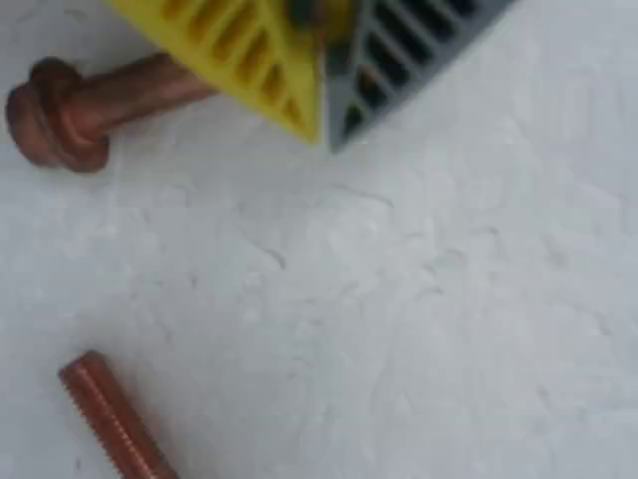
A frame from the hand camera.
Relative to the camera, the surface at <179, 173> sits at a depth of 137 mm.
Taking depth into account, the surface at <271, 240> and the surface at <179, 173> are 35 mm apart.
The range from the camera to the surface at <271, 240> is 136 mm.
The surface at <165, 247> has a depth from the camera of 138 mm.
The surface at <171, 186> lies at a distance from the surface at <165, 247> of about 19 mm.
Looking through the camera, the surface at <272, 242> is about 136 mm away.
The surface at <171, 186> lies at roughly 138 mm from the camera.
